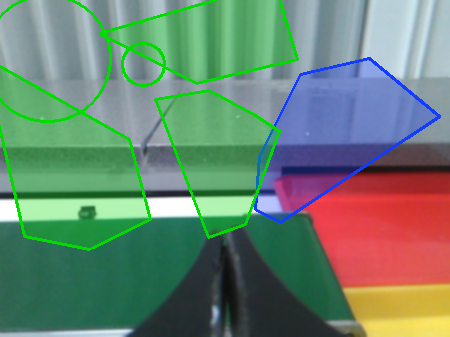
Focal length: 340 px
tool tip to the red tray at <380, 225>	428 millimetres
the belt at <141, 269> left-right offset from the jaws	75 millimetres left
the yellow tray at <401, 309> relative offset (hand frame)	167 millimetres right; 178 millimetres down; 160 millimetres forward
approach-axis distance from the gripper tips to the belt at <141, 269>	157 millimetres
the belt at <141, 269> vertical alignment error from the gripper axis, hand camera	128 millimetres down
